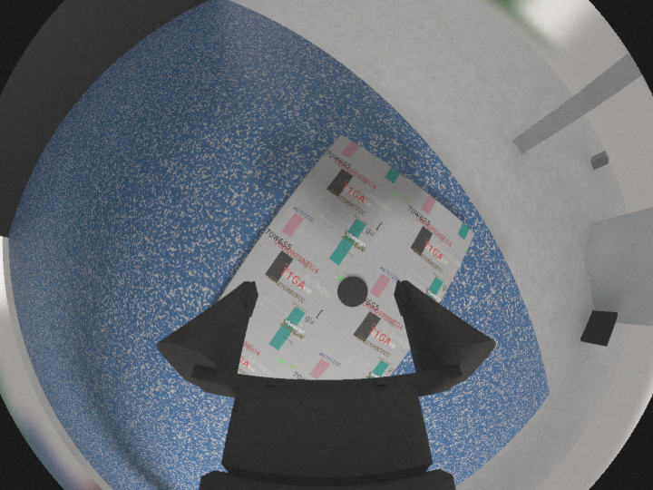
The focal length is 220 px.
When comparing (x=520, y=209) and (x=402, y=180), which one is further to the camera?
(x=520, y=209)

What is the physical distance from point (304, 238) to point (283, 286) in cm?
4.4

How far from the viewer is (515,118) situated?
1.035 meters

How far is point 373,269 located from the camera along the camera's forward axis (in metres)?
0.187

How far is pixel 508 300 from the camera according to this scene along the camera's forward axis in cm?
20.9

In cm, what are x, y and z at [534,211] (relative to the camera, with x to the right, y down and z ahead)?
(129.8, -20.6, 95.2)

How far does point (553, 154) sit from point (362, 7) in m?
2.026

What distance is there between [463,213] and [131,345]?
0.436 metres

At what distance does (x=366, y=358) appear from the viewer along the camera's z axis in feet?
0.585

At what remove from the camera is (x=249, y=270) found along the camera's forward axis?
18.3 centimetres

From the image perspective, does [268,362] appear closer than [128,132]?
Yes

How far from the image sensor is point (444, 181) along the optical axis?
222 mm

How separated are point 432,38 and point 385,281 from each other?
2.074 metres

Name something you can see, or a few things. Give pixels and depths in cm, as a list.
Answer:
- book (333,246): 18.8 cm
- coin (352,291): 18.2 cm

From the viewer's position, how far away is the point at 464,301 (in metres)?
0.208

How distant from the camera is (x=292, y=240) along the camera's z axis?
18.7 cm

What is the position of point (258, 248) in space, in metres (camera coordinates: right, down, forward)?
(-0.058, 0.003, 0.186)
